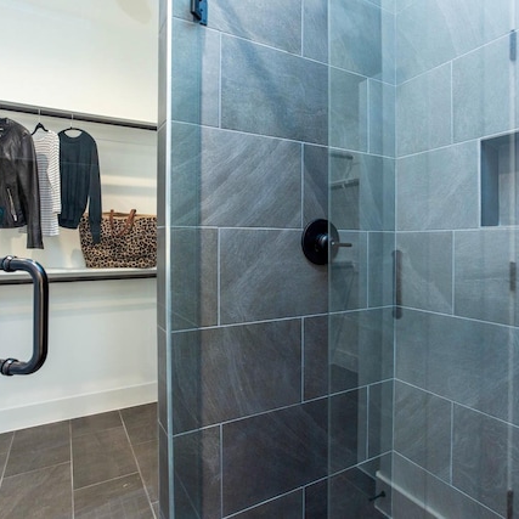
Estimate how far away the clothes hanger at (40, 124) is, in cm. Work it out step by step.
Edge pixels: (38, 107), (43, 131)
Actual size ~ 10.3 cm
Size in pixels = sqrt((43 - 38)**2 + (131 - 107)**2) = 25 px
Focal length ~ 340 px
Distance = focal length * actual size / size in pixels = 340 * 10.3 / 25 = 140.1 cm
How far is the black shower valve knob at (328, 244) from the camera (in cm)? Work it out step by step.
Edge pixels: (306, 227), (335, 257)
Actual size ~ 14.3 cm
Size in pixels = sqrt((335 - 306)**2 + (257 - 227)**2) = 42 px
Distance = focal length * actual size / size in pixels = 340 * 14.3 / 42 = 115.8 cm
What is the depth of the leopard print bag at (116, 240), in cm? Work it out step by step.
Edge pixels: (79, 238), (157, 238)
Actual size ~ 38.3 cm
Size in pixels = 157 - 79 = 78 px
Distance = focal length * actual size / size in pixels = 340 * 38.3 / 78 = 166.9 cm
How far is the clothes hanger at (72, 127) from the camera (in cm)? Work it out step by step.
Edge pixels: (72, 113), (72, 137)
Actual size ~ 10.9 cm
Size in pixels = 137 - 113 = 24 px
Distance = focal length * actual size / size in pixels = 340 * 10.9 / 24 = 154.4 cm
